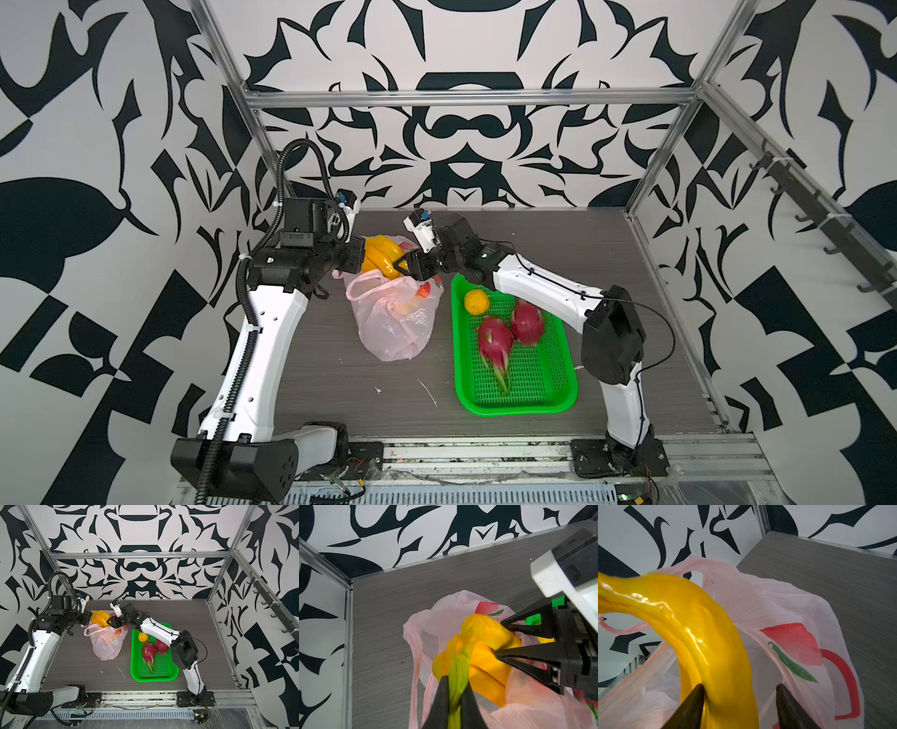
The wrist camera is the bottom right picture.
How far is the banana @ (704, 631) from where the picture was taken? 7.4 cm.
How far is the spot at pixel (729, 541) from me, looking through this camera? 49.9 cm.
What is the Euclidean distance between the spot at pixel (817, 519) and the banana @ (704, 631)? 48.3 cm.
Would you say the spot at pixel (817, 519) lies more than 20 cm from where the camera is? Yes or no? Yes.
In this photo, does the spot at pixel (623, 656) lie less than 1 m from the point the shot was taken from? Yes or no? Yes.
